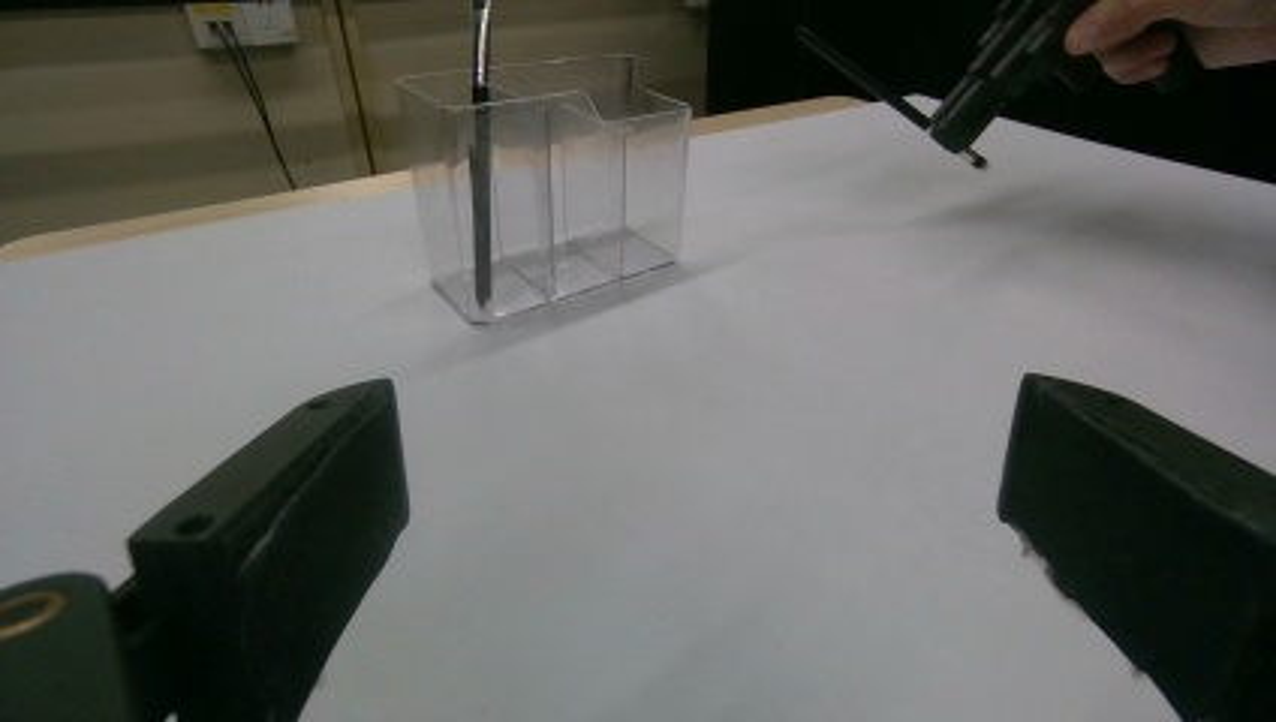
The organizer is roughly 13.1 cm across.
